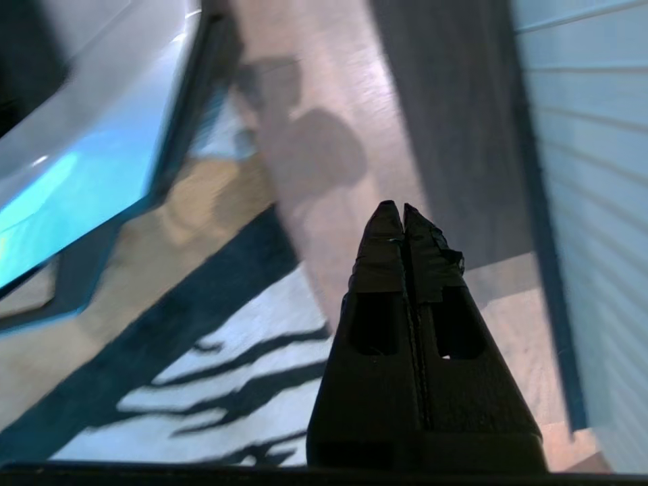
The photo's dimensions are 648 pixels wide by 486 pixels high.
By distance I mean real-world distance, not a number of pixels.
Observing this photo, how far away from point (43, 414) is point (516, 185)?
0.800 meters

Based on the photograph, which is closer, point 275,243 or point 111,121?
point 111,121

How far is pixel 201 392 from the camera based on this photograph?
2.245 ft

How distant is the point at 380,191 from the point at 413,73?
14.1 cm

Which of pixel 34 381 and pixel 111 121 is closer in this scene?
pixel 111 121

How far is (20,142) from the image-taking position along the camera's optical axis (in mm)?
329

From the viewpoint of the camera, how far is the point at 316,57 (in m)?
0.489

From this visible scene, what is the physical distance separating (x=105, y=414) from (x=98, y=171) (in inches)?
21.32

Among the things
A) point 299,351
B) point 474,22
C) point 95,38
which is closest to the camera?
point 95,38

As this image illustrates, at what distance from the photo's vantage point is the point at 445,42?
0.469m

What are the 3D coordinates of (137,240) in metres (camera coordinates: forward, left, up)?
(0.599, 0.245, 0.003)

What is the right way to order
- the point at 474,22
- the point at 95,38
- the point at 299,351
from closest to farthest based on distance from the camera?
the point at 95,38 → the point at 474,22 → the point at 299,351

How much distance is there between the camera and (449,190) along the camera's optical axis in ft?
1.725

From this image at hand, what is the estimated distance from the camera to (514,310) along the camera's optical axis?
57.2 centimetres

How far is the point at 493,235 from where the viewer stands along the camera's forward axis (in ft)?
1.768

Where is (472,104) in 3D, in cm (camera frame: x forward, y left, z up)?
(48.8, -17.2, 15.9)

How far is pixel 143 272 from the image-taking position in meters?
0.616

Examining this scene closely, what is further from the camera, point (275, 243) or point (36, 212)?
point (275, 243)

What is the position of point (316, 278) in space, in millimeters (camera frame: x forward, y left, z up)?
(589, 7, -48)

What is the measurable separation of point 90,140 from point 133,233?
0.965ft

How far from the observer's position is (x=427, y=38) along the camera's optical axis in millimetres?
469

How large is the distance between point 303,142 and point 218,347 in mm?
327
